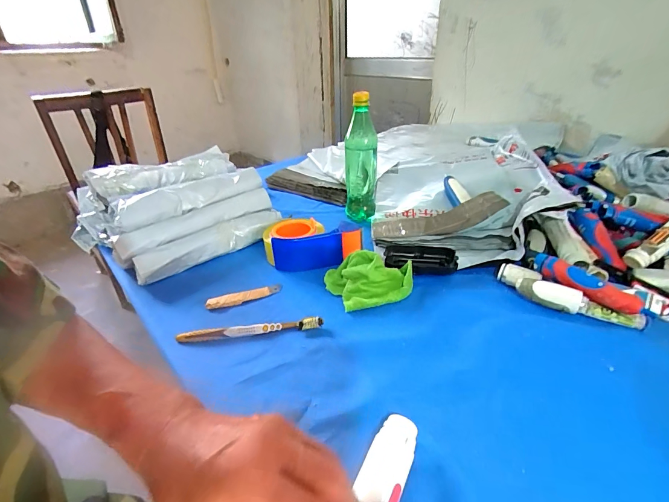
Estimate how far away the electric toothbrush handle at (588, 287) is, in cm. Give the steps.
Edge pixels: (532, 258), (643, 312)
Actual size across the line of sight: about 16.2 cm
Apparent size = sqrt((643 - 532)^2 + (312 - 258)^2) = 123 px
Focal length: about 350 px
Depth = focal length * actual size / apparent size = 350 * 16.2 / 123 = 46.1 cm
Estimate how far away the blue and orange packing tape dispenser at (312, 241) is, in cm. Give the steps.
Edge pixels: (263, 245), (362, 242)
Actual size across the line of sight: about 16.5 cm
Apparent size = sqrt((362 - 263)^2 + (245 - 242)^2) = 99 px
Depth = focal length * actual size / apparent size = 350 * 16.5 / 99 = 58.3 cm
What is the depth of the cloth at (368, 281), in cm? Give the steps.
Edge pixels: (325, 286), (412, 268)
Actual size across the line of sight: about 13.2 cm
Apparent size = sqrt((412 - 325)^2 + (286 - 268)^2) = 89 px
Depth = focal length * actual size / apparent size = 350 * 13.2 / 89 = 51.9 cm
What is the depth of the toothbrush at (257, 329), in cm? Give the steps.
Edge pixels: (175, 339), (323, 322)
Actual size across the line of sight: about 19.2 cm
Apparent size = sqrt((323 - 175)^2 + (339 - 322)^2) = 149 px
Depth = focal length * actual size / apparent size = 350 * 19.2 / 149 = 45.1 cm
